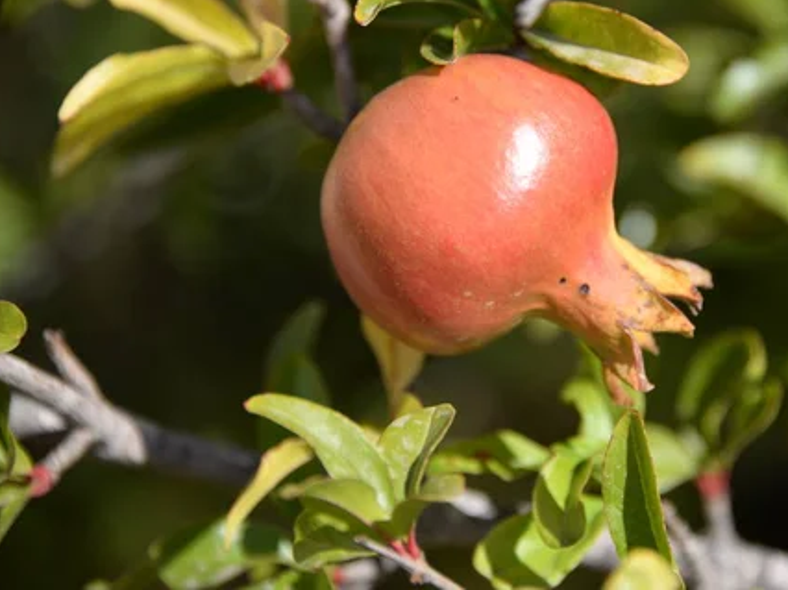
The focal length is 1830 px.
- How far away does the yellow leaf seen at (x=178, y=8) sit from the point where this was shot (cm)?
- 44.4 cm
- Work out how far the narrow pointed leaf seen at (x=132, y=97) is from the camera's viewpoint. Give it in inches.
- 16.8 in
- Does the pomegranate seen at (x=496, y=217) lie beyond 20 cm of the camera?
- yes
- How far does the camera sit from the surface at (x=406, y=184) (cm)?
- 38.3 cm
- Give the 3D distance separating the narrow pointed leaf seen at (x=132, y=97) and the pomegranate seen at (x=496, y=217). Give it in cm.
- 10.1 cm
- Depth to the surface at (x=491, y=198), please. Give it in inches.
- 14.9 in
